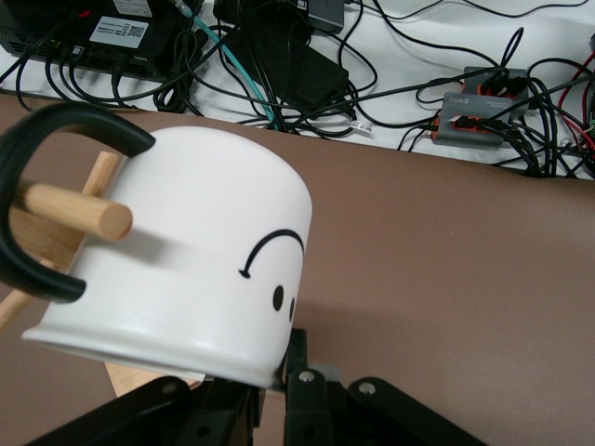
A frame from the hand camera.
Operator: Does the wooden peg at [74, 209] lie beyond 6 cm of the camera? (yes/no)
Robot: Yes
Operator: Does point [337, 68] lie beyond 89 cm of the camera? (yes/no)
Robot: No
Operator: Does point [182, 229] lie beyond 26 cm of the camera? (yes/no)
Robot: No
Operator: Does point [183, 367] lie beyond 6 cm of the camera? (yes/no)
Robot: Yes
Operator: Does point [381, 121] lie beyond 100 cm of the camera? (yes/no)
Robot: No
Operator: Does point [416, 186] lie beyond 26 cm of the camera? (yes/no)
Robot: Yes
